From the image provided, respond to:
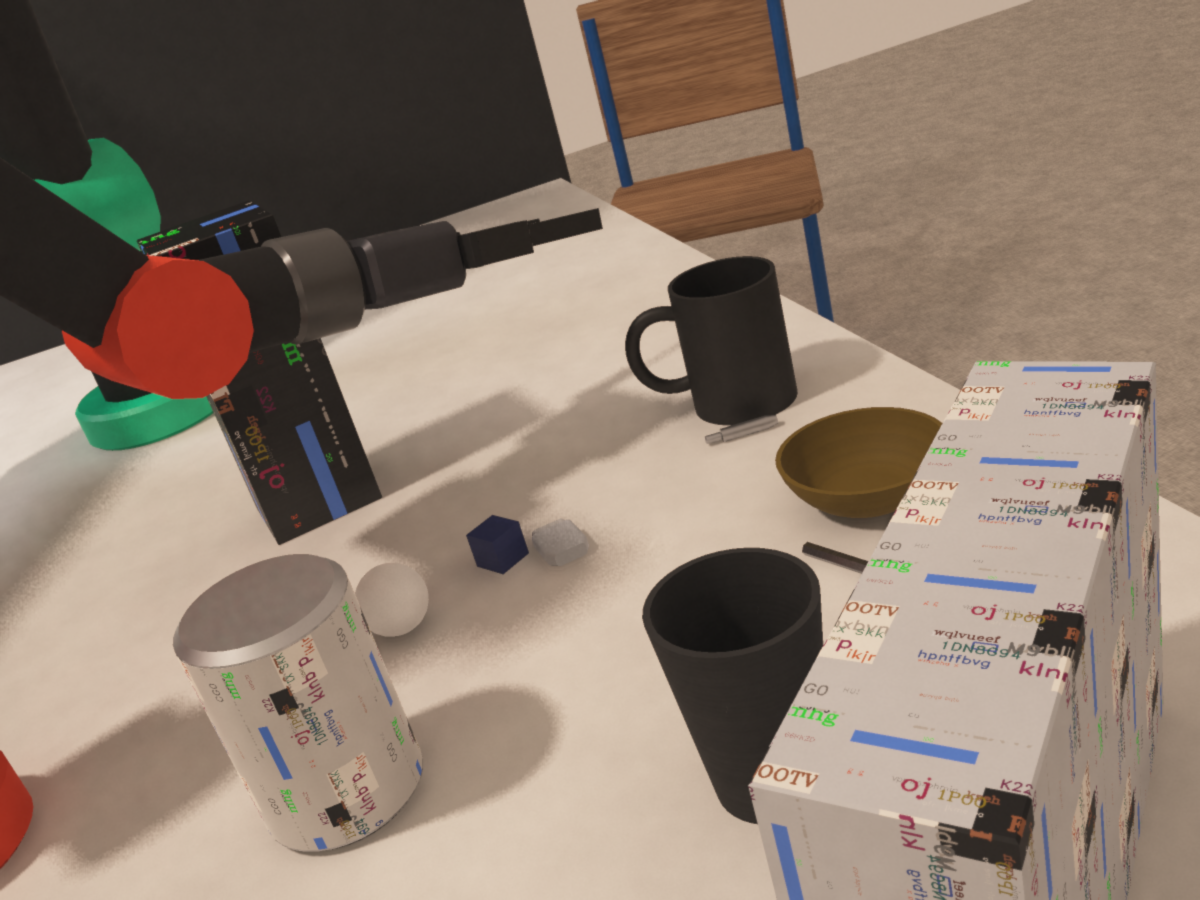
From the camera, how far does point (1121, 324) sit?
7.774 ft

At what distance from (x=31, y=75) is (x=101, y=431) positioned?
0.289 m

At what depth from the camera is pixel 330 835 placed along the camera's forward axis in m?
0.477

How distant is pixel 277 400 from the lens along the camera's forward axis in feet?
2.350

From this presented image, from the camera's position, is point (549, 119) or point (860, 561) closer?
point (860, 561)

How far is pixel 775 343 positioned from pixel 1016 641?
0.462 meters

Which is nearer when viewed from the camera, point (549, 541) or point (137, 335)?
point (137, 335)

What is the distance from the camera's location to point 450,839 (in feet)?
1.557

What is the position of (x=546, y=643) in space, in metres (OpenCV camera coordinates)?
(-0.027, 0.099, 0.579)

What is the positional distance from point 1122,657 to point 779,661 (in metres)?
0.110

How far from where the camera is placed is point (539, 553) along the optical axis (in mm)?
653

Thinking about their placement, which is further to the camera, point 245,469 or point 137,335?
point 245,469

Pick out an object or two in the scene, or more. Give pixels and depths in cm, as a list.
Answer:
- mug (724, 341): 71.0 cm
- plug (742, 429): 71.7 cm

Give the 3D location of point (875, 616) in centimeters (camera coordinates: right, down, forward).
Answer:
(7.2, 4.3, 29.5)

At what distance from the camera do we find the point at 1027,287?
2644 mm

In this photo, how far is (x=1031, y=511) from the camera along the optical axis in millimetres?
319

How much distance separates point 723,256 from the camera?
11.017 feet

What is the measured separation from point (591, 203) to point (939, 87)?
11.985 ft
